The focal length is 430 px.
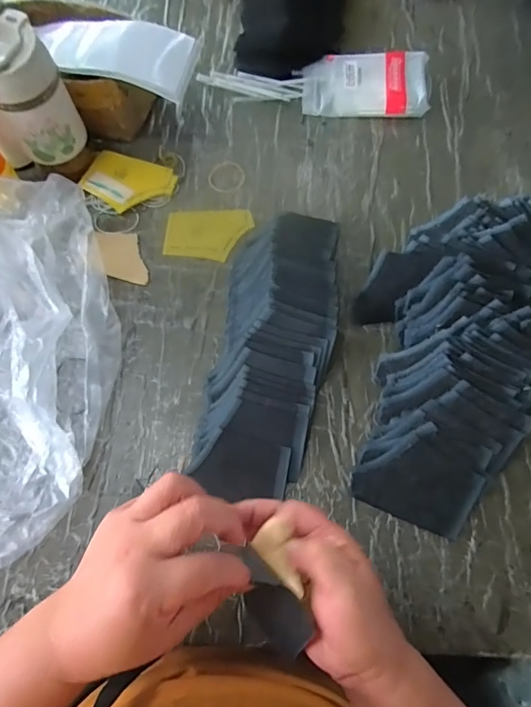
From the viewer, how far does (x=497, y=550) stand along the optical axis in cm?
37.3

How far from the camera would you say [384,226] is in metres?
0.521

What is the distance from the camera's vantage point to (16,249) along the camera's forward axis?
0.426m

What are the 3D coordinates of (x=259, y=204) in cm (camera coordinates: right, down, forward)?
(-0.8, -18.7, 54.2)

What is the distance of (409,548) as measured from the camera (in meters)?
0.378

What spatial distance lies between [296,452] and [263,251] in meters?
0.218

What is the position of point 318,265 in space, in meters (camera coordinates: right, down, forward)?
(0.057, -0.095, 0.462)

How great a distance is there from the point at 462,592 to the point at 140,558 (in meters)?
0.285

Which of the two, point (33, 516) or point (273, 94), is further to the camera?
point (273, 94)

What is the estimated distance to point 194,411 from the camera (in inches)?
17.20

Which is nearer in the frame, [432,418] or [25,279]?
[432,418]

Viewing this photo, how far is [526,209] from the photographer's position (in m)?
0.459

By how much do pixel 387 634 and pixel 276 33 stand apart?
28.41 inches

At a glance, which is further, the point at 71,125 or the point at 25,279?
the point at 71,125

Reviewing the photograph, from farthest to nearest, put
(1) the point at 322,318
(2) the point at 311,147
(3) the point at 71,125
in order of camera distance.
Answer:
(2) the point at 311,147, (3) the point at 71,125, (1) the point at 322,318

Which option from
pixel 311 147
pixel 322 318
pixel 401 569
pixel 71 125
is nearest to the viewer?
pixel 401 569

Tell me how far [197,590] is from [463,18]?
83.7 cm

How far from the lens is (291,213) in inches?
20.99

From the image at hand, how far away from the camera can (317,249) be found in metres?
0.478

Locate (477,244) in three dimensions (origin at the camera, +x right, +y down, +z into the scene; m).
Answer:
(0.218, -0.112, 0.440)

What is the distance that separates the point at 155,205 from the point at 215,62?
275 mm

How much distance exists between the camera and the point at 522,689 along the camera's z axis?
16.09 inches

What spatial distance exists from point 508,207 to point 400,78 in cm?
25.7
